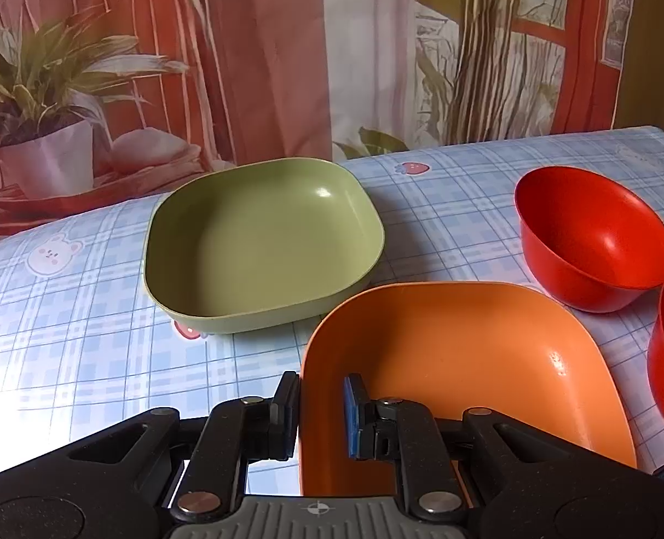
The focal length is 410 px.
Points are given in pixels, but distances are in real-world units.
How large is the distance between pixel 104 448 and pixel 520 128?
0.50 m

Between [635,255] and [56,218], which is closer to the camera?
[635,255]

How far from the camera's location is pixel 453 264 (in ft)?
0.82

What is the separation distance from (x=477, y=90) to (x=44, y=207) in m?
0.52

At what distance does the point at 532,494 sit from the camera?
0.06 metres

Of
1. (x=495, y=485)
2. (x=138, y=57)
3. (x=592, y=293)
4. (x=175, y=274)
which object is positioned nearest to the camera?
(x=495, y=485)

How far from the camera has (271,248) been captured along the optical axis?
0.27 m

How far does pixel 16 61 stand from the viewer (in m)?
0.27

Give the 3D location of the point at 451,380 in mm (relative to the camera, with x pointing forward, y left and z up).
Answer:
(176, -54, -49)

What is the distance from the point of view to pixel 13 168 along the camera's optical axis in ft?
1.16

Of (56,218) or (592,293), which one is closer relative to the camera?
(592,293)

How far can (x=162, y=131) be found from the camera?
0.38 m

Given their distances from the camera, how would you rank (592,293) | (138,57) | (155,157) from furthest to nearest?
(155,157), (138,57), (592,293)

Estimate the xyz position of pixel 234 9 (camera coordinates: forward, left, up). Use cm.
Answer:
(30.8, 8.5, 23.5)

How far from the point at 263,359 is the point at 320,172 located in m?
0.14

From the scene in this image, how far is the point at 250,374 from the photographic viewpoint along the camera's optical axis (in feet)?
0.65

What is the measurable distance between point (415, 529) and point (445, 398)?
123 mm

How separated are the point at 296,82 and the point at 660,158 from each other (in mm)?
427

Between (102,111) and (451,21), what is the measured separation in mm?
360

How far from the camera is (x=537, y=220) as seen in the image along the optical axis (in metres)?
0.24

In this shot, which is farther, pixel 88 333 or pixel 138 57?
pixel 138 57

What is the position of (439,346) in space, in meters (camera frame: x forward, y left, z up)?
(0.186, -0.050, -0.036)

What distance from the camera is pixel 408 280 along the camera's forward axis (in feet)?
0.80
